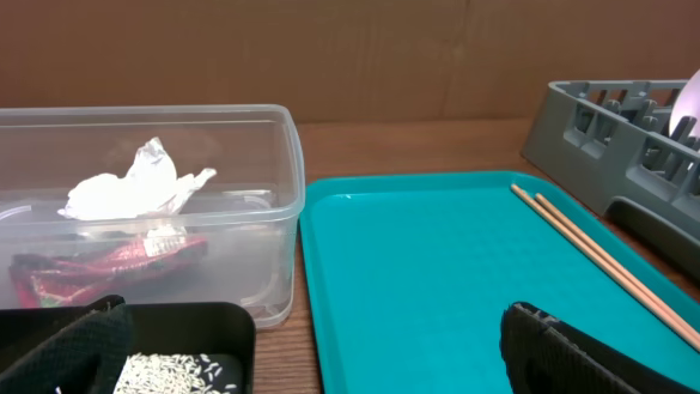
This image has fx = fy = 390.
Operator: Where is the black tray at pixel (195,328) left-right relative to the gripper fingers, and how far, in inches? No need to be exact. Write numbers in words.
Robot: left by three inches
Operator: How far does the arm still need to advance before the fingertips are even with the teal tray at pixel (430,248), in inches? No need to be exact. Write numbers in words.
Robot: nine inches
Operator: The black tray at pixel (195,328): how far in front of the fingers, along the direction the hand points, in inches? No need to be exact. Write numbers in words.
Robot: five inches
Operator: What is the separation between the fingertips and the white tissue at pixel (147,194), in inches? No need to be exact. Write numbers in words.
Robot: eleven inches
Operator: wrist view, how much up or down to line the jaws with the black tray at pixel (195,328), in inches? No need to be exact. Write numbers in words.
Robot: down by five inches
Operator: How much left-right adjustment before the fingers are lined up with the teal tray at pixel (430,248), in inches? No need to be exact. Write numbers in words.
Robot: right by four inches
